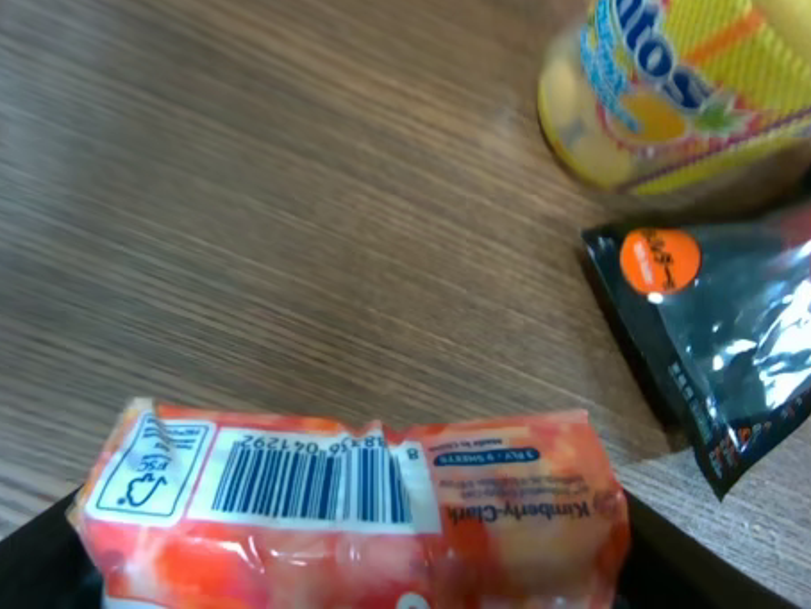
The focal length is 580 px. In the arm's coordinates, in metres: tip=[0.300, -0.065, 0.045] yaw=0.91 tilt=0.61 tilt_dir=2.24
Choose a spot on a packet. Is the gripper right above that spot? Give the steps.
Packet: pixel (242, 511)
Where the gripper would land: (347, 493)
Error right in the image ≈ -0.017 m
Error up in the image ≈ 0.004 m
Image right, in the arm's axes = (cos(yaw), sin(yaw)) = (cos(0.91), sin(0.91)) = (0.614, 0.790)
Image up, in the arm's axes = (-sin(yaw), cos(yaw)) = (-0.790, 0.614)
Move = error right × image right + error up × image up = -0.017 × (0.614, 0.790) + 0.004 × (-0.790, 0.614) = (-0.014, -0.011) m
Target = tip + move = (0.300, -0.065) + (-0.014, -0.011) = (0.286, -0.076) m
Length of the move = √((-0.014)² + (-0.011)²) = 0.018 m
Lined up (within 0.02 m)? 0.018 < 0.02, so yes
